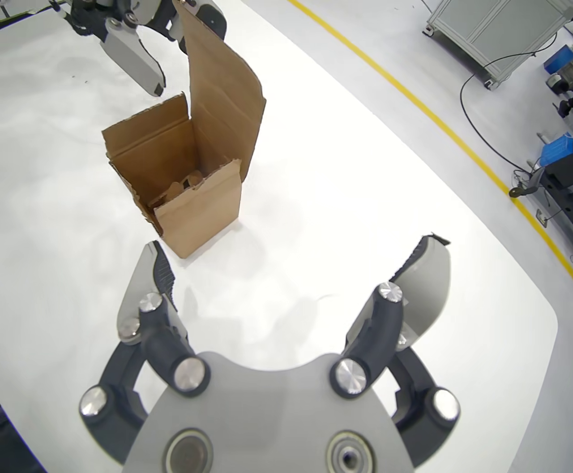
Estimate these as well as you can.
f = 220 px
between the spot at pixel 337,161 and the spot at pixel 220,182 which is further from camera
The spot at pixel 337,161.
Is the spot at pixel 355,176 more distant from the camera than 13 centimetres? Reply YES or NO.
YES.
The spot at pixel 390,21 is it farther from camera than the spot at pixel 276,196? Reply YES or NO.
YES.
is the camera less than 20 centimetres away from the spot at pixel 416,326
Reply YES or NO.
YES.
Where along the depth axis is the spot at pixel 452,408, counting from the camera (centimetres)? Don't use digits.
Six centimetres.
